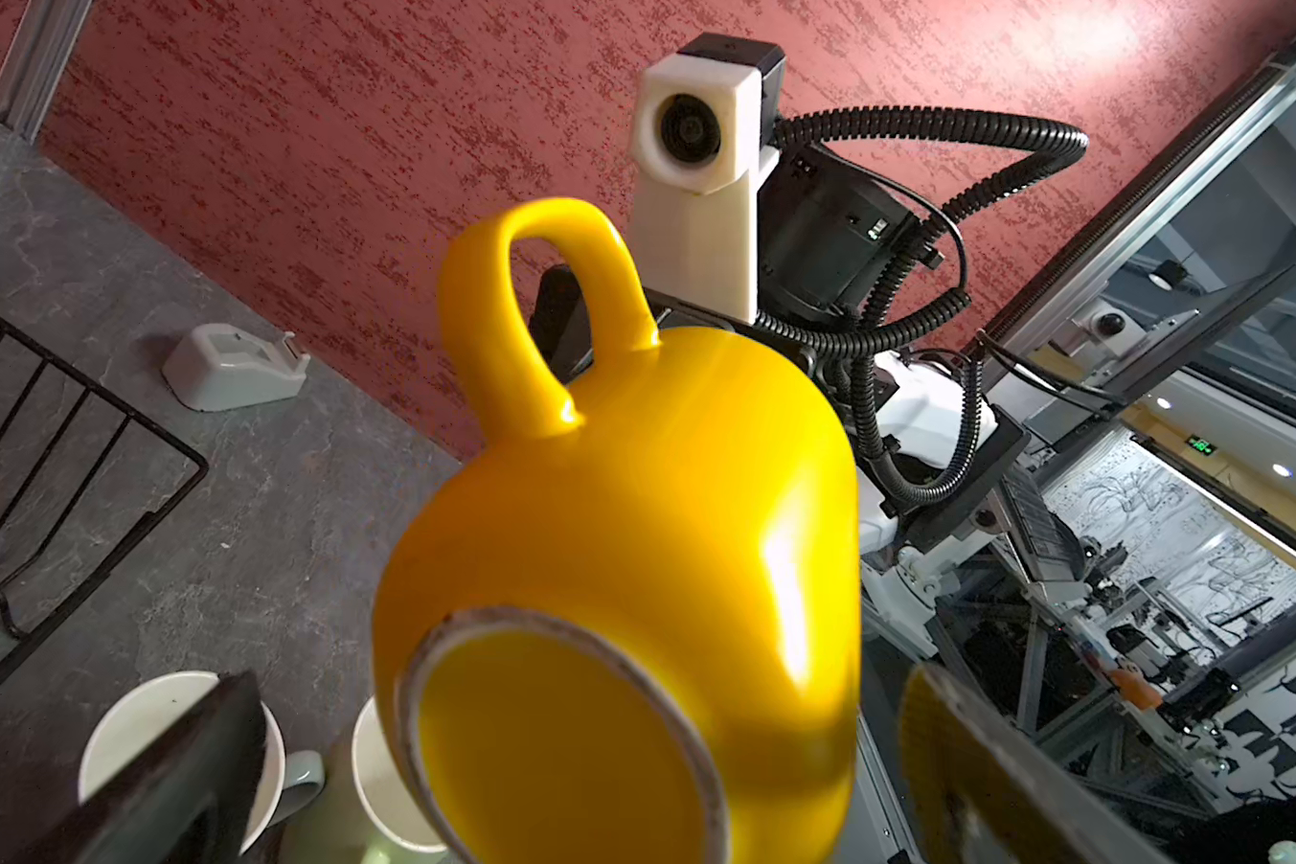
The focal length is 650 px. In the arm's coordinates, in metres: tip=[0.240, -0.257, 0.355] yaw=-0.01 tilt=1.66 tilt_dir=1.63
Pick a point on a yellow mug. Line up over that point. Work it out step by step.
Yellow mug: pixel (617, 614)
Going straight down, the gripper lands at: (582, 701)
Error right in the image ≈ -0.008 m, after correcting for the viewing angle (in raw pixels, the point is right of the landing spot)
Error up in the image ≈ -0.004 m
Image right, in the arm's axes = (cos(yaw), sin(yaw)) = (cos(-0.01), sin(-0.01)) = (1.000, -0.010)
Image up, in the arm's axes = (-sin(yaw), cos(yaw)) = (0.010, 1.000)
Move = error right × image right + error up × image up = -0.008 × (1.000, -0.010) + (-0.004) × (0.010, 1.000) = (-0.008, -0.004) m
Goal = tip + move = (0.240, -0.257) + (-0.008, -0.004) = (0.232, -0.261) m
Distance to move = √((-0.008)² + (-0.004)²) = 0.009 m
Already lined up (within 0.02 m)? 0.009 < 0.02, so yes
